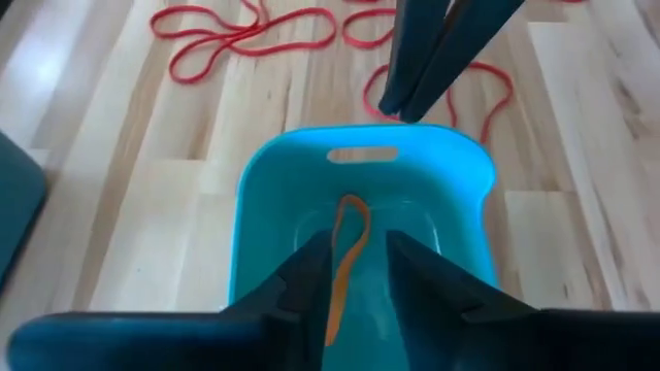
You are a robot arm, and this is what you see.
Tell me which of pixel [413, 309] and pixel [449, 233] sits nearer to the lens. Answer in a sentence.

In this photo, of pixel [413, 309] and pixel [449, 233], the one closer to the camera is pixel [413, 309].

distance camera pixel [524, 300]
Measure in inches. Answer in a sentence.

From the lens, pixel [524, 300] is about 6.6 inches away.

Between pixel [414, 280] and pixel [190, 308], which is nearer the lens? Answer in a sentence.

In this photo, of pixel [190, 308] and pixel [414, 280], the one closer to the camera is pixel [414, 280].

